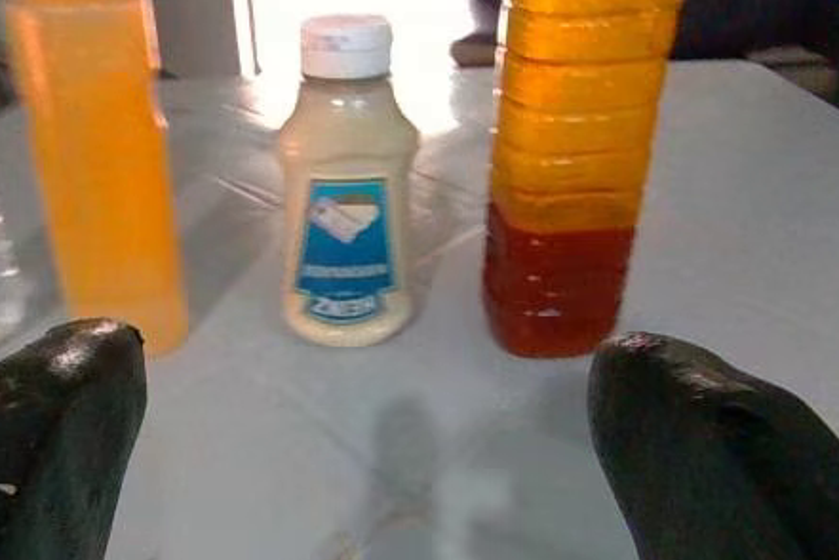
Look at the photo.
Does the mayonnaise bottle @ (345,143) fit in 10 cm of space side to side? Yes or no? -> Yes
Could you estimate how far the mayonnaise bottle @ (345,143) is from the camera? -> Roughly 12.0 in from the viewpoint.
